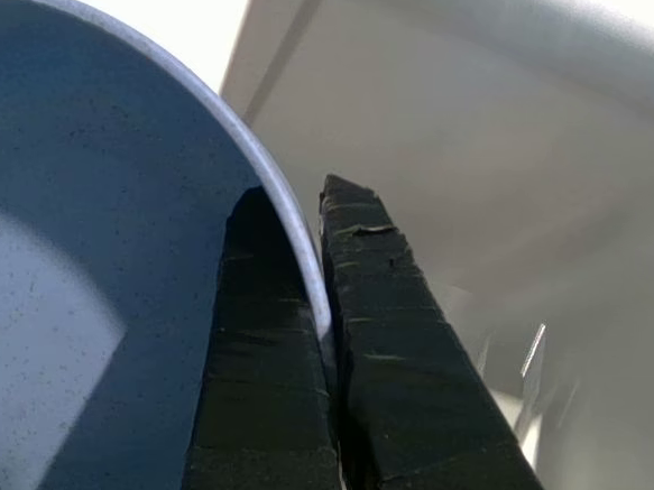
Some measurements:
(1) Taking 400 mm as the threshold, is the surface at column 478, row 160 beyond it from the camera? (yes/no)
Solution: Yes.
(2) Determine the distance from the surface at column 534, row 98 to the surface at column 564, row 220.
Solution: 164 mm.
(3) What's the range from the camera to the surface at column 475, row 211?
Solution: 645 mm.
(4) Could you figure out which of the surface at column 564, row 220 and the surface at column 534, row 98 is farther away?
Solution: The surface at column 564, row 220.
